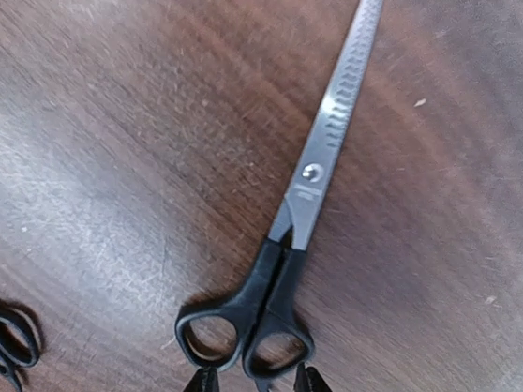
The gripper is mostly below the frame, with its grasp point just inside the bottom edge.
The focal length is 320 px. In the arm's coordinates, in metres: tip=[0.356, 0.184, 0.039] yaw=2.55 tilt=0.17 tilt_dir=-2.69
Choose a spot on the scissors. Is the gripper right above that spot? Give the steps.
Scissors: at (261, 312)
Where the gripper would land: (251, 338)
Gap right in the picture ≈ 0.004 m
Gap up in the picture ≈ 0.011 m
Picture right, in the arm's axes = (cos(yaw), sin(yaw)) = (cos(2.55), sin(2.55)) = (-0.830, 0.558)
Picture up, in the arm's axes = (-sin(yaw), cos(yaw)) = (-0.558, -0.830)
Move = gap right × picture right + gap up × picture up = 0.004 × (-0.830, 0.558) + 0.011 × (-0.558, -0.830) = (-0.009, -0.007) m
Goal = tip + move = (0.356, 0.184) + (-0.009, -0.007) = (0.347, 0.177) m
Length of the move = √((-0.009)² + (-0.007)²) = 0.011 m
Lined up (within 0.02 m)? 0.011 < 0.02, so yes
